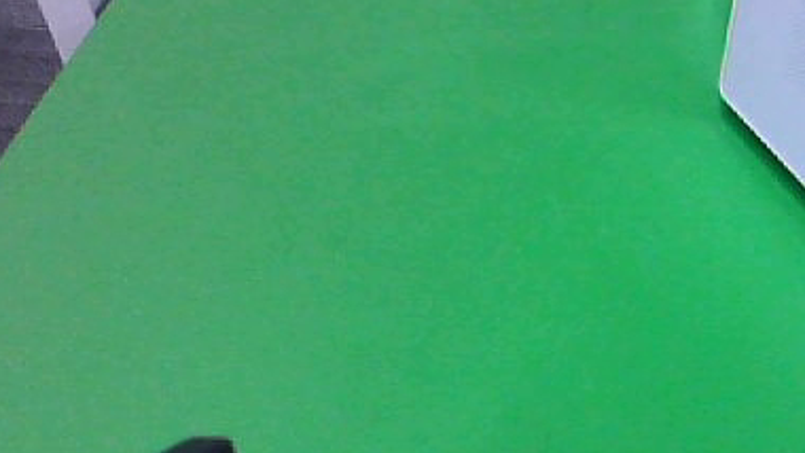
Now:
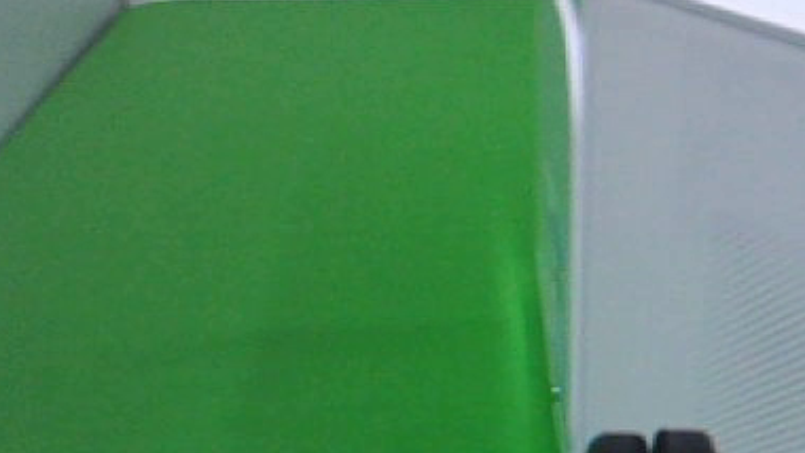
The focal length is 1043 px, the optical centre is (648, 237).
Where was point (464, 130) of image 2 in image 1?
out of view
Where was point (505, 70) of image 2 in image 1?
out of view
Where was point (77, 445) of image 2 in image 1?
out of view
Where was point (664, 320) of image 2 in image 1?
out of view
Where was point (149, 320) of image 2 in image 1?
out of view
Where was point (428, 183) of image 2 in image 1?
out of view
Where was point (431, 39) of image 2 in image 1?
out of view
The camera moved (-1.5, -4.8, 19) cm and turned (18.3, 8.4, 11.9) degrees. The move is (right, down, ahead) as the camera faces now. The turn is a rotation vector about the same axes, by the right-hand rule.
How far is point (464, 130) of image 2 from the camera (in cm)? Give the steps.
Same point in image 1: out of view, so can't triangulate
Depth ≈ 82.4 cm
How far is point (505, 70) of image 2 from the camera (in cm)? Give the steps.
Same point in image 1: out of view, so can't triangulate
Depth ≈ 94.2 cm
